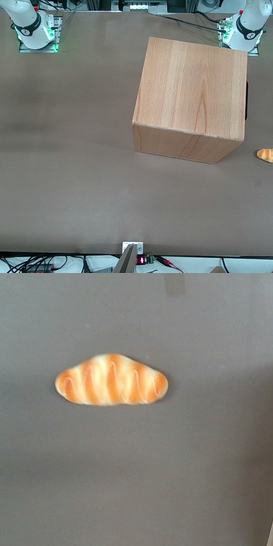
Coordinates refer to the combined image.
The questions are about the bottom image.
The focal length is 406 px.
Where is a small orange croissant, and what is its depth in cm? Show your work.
Pixel: (112, 381)
Edges: (55, 379), (167, 379)
Apparent span = 167 - 55 = 112 px
Real span ~ 13.6 cm
Depth = focal length * real span / apparent span = 406 * 13.6 / 112 = 49.3 cm
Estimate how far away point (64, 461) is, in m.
0.551
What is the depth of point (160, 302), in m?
0.493
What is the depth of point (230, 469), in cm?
56.1
